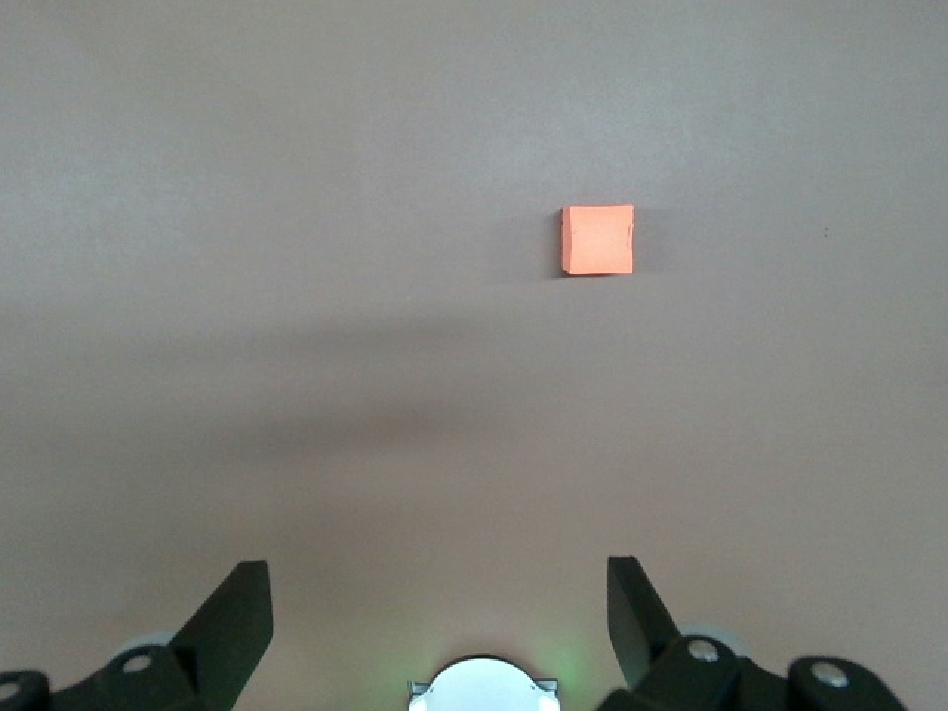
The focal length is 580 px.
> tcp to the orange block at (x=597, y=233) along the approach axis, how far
I'd say 398 millimetres.
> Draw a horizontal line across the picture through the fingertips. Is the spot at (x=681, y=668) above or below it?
In the picture, the spot at (x=681, y=668) is below the fingertips.
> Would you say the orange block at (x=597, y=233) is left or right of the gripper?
The answer is right.
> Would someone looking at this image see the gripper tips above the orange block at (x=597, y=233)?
No.
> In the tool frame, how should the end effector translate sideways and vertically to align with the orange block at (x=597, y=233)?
It's 129 millimetres to the right and 133 millimetres up.
